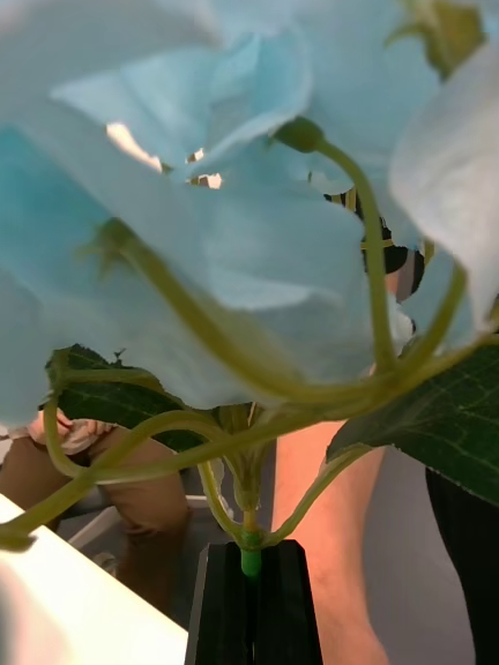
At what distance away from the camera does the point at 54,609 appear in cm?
62.9

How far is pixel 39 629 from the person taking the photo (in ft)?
1.99

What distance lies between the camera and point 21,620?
62.4 cm

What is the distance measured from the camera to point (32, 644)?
58.9 centimetres

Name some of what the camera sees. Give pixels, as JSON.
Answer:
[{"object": "pale blue flower", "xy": [215, 189]}]

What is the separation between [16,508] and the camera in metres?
0.84

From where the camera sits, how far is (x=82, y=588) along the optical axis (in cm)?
64.9
